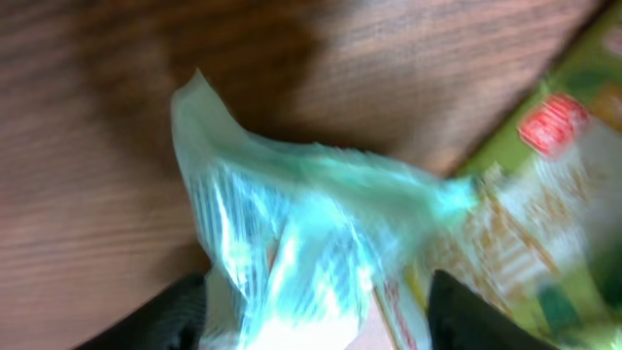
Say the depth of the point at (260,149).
about 9.1 cm
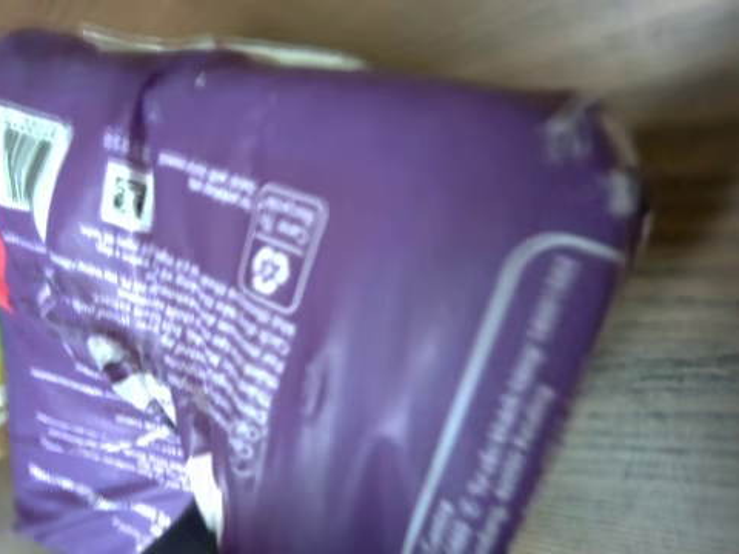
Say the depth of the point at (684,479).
about 11.5 cm
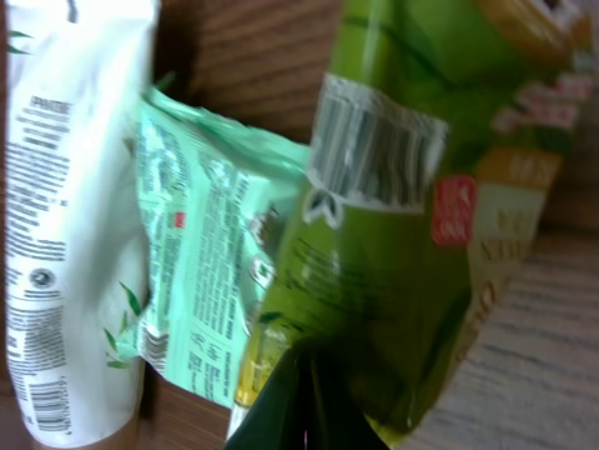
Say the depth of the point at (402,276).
about 7.9 cm
